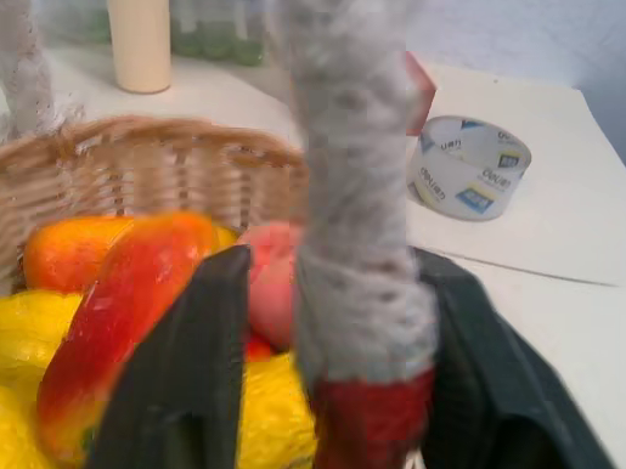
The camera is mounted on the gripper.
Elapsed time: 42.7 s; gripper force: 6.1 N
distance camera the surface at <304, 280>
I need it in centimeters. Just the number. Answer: 6.9
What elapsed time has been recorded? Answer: 42.7 seconds
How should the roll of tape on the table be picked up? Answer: The roll should be grasped gently by its rim or outer sides so that it is neither crushed nor sent rolling away.
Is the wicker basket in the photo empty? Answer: No, the wicker basket is not empty; it holds several brightly coloured items that look like fruit.
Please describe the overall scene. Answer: The view shows a pale tabletop with a woven basket of red, orange and yellow fruit-like items on the left and a roll of tape on the right. A blurred white, fuzzy-looking object with a red lower end stands upright in the foreground, between dark gripper fingers. Other objects, including a beige cylinder, are visible towards the back.
